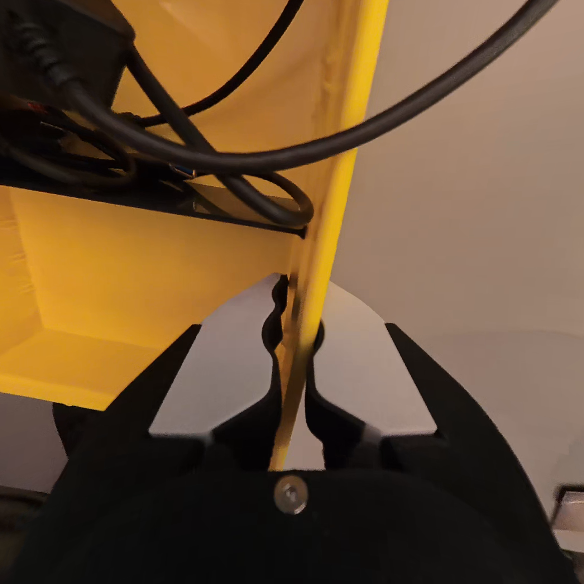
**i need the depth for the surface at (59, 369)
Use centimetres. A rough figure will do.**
20

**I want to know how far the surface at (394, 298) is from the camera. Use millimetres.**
195

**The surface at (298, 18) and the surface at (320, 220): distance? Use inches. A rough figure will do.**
5

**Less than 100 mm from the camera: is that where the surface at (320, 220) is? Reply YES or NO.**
YES

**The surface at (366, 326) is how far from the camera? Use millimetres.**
96

